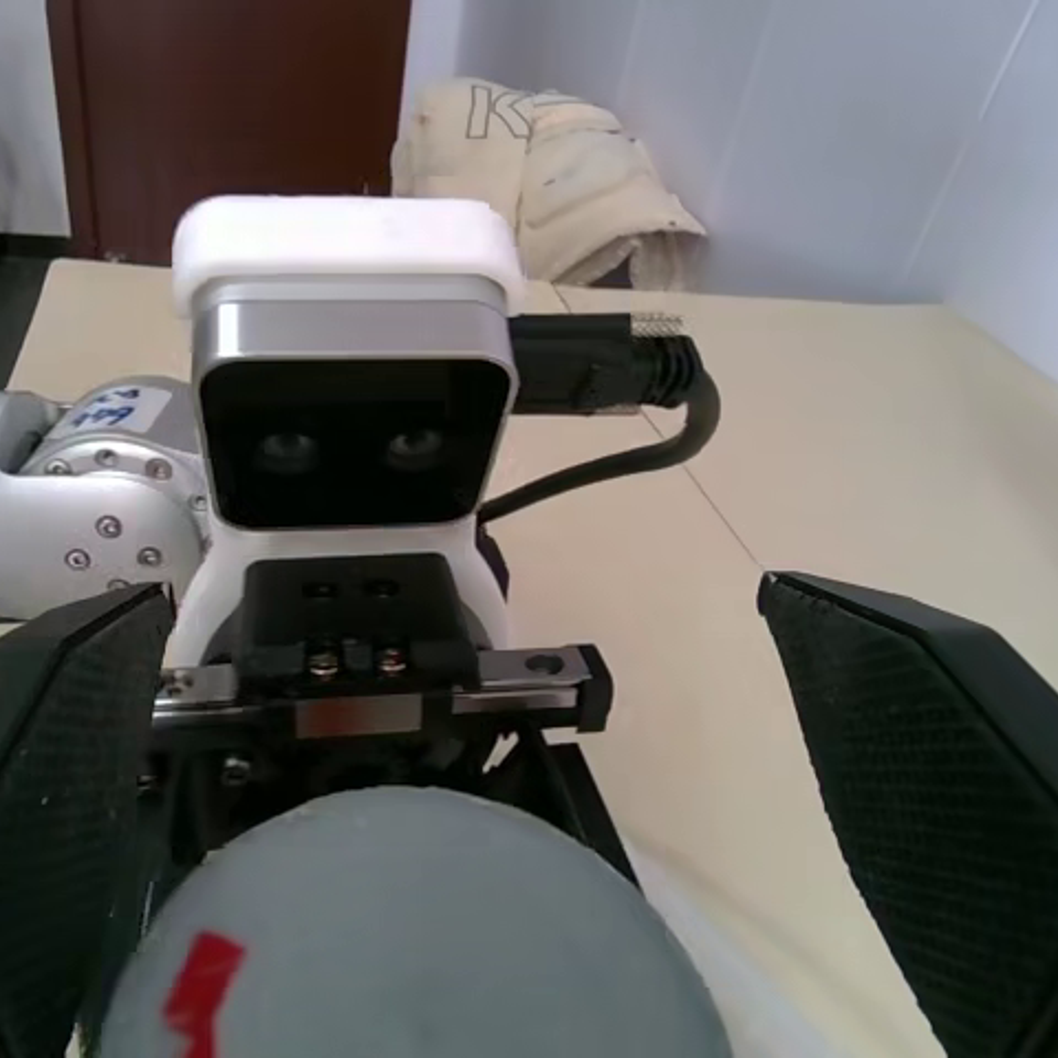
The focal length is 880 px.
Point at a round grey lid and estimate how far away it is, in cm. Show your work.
Position in the image: (391, 920)
Opposite edges: (157, 922), (660, 922)
Apparent size = 660 - 157 = 503 px
Actual size ≈ 4.3 cm
Distance = focal length × actual size / apparent size = 880 × 4.3 / 503 = 7.5 cm
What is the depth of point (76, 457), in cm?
20.3
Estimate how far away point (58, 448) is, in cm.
20.5
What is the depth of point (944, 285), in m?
0.856
